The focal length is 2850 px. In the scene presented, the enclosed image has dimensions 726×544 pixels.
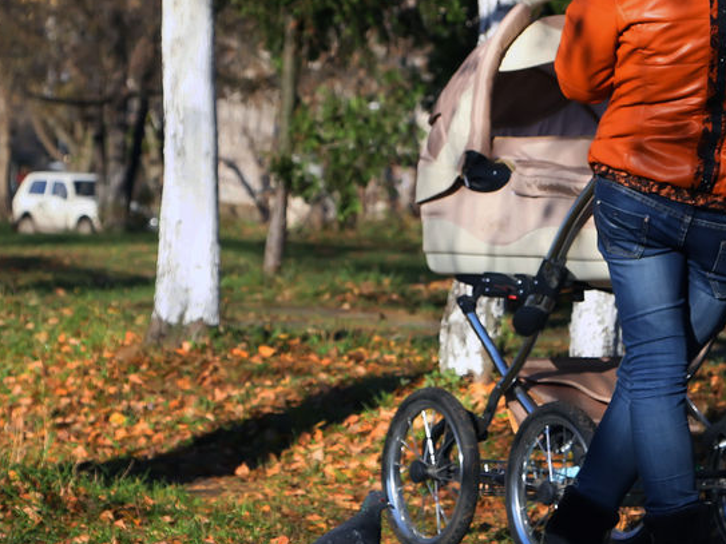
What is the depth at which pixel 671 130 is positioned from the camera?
7.52 meters

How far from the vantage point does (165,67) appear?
20.5m

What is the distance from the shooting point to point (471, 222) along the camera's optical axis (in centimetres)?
970

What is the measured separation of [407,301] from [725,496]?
2139 cm

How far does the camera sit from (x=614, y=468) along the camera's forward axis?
8190 mm

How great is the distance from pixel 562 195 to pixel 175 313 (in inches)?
441

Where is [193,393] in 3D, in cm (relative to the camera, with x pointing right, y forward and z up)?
(-107, 1799, -77)

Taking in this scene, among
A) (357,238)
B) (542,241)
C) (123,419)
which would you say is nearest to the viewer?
(542,241)

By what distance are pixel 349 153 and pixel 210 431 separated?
586 inches

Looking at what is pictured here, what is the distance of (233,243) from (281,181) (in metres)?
19.4

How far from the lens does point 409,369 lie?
18.9 m

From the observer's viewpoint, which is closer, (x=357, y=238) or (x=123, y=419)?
(x=123, y=419)

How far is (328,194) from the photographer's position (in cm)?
3222

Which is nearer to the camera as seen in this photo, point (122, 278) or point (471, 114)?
point (471, 114)

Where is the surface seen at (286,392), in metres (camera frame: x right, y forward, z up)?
(-0.48, 17.89, -0.75)

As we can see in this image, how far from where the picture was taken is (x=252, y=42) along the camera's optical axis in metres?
66.0

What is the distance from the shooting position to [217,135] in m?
20.7

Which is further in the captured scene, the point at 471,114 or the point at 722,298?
the point at 471,114

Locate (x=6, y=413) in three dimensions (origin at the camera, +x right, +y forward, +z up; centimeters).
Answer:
(-223, 1791, -89)

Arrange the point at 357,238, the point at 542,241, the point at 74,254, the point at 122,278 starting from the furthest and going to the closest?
the point at 357,238, the point at 74,254, the point at 122,278, the point at 542,241

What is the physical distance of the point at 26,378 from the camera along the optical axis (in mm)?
19906

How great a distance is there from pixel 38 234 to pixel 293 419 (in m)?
41.3

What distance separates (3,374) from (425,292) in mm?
13060
